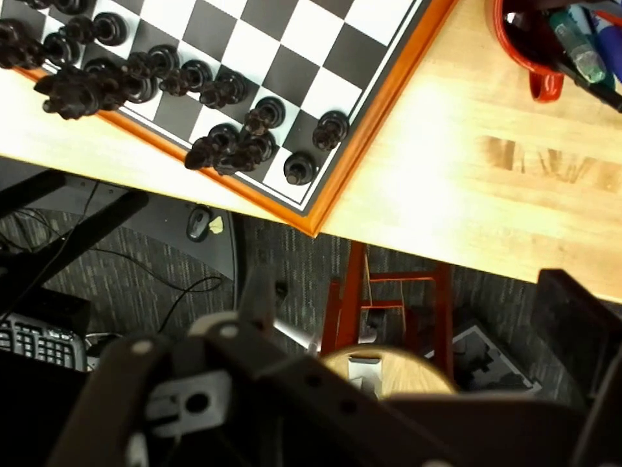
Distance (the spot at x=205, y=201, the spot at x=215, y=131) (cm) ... 9.7
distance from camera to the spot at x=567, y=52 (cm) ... 29.3
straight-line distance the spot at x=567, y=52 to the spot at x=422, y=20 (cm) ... 11.9
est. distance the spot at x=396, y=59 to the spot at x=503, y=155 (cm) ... 13.1
